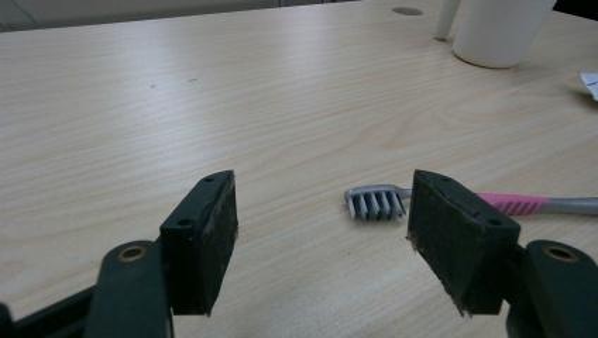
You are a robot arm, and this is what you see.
lens-to-pixel (374, 27) distance	40.3 centimetres.
less depth (pixel (110, 242) vs pixel (484, 276))	Pixel (484, 276).
pixel (573, 23) depth beyond pixel (134, 90)	21.2 centimetres.
measured distance pixel (374, 27) to pixel (573, 23)	31.6 centimetres.
pixel (439, 148)/pixel (526, 92) farther from lens	Pixel (526, 92).
d(pixel (110, 242), pixel (134, 90))	15.0 centimetres.
